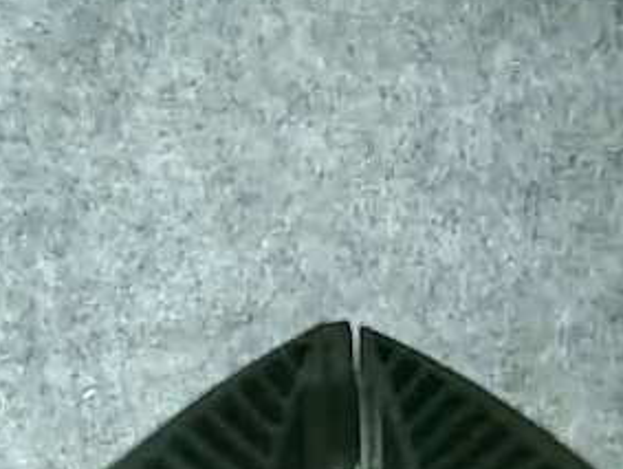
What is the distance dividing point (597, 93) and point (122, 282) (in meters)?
0.101

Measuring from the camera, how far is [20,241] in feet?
0.668

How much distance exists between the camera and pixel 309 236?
0.199 meters

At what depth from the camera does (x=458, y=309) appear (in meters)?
0.203

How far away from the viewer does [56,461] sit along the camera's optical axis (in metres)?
0.224

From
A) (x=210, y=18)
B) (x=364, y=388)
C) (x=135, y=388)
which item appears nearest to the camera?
(x=364, y=388)

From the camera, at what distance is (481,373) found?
0.208 meters

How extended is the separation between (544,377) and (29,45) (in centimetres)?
12.2

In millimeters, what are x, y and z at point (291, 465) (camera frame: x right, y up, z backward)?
(-2, -26, -113)

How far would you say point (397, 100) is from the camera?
186 millimetres

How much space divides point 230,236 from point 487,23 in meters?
0.066

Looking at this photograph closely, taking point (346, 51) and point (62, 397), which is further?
point (62, 397)

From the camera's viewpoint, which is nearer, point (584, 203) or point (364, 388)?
point (364, 388)

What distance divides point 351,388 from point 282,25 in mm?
82

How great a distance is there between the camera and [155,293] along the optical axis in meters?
0.207

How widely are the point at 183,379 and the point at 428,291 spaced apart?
0.055m

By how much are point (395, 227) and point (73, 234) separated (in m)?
0.063

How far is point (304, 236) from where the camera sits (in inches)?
7.84

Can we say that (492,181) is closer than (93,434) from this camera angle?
Yes

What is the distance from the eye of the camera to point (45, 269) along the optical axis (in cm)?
20.6

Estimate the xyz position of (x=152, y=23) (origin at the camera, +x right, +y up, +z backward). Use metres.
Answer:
(-0.029, 0.039, -0.184)

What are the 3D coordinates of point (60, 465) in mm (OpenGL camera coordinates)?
(-54, -50, -225)

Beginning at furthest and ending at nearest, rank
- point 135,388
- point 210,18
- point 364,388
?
point 135,388, point 210,18, point 364,388
